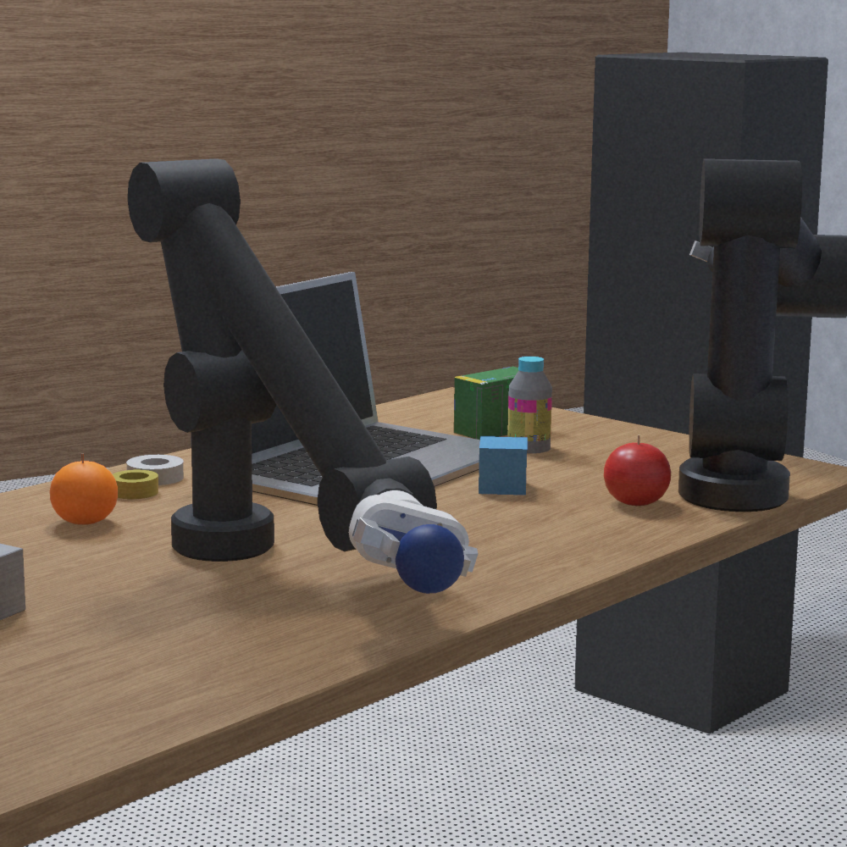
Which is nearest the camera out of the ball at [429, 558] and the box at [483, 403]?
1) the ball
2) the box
1
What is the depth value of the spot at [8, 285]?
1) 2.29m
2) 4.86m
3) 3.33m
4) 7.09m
2
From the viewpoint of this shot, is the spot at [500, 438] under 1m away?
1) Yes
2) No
2
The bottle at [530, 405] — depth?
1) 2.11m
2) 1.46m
1
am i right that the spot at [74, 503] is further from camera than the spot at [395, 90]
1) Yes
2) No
2
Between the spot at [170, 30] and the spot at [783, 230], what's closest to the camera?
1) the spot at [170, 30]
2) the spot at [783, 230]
2
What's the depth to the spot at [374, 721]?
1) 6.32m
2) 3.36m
2
